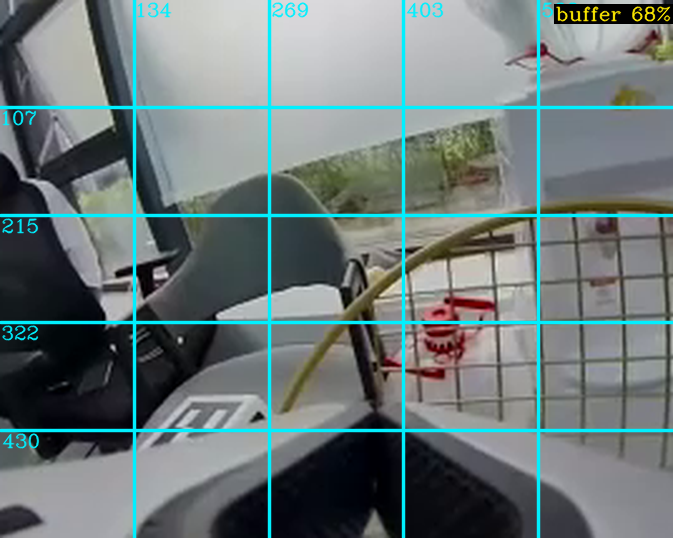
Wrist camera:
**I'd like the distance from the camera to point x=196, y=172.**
148 cm

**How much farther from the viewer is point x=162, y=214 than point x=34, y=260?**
53 cm

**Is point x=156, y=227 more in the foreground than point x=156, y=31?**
no

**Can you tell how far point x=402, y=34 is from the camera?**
98 cm

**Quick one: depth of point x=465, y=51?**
94 cm

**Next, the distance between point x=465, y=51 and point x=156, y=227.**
136 cm

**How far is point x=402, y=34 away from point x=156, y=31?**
99 cm

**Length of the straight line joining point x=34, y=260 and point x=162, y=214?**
60 cm

